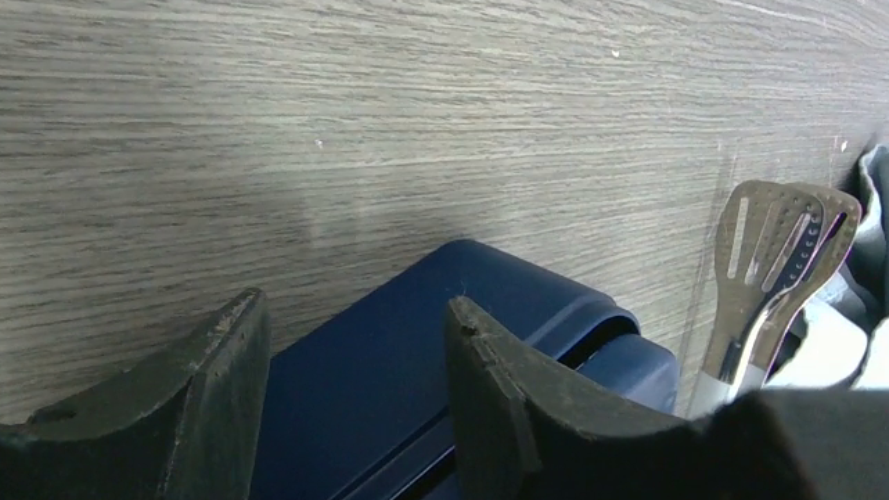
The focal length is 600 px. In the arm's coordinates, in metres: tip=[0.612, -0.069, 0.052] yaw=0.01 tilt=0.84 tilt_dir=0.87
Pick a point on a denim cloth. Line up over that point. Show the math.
Denim cloth: pixel (871, 327)
Spot straight below the gripper: (299, 270)
Offset right in the image ≈ 0.429 m
Offset up in the image ≈ -0.120 m
Image right, in the arm's axes = (cos(yaw), sin(yaw)) = (cos(0.01), sin(0.01)) = (1.000, 0.010)
Image up, in the arm's axes = (-sin(yaw), cos(yaw)) = (-0.010, 1.000)
Move = offset right × image right + offset up × image up = 0.429 × (1.000, 0.010) + (-0.120) × (-0.010, 1.000) = (0.430, -0.116) m
Target = tip + move = (0.612, -0.069) + (0.430, -0.116) = (1.042, -0.185) m
Length of the move = √(0.430² + (-0.116)²) = 0.445 m
Lined up before the move (within 0.02 m)? 0.445 ≥ 0.02, so no
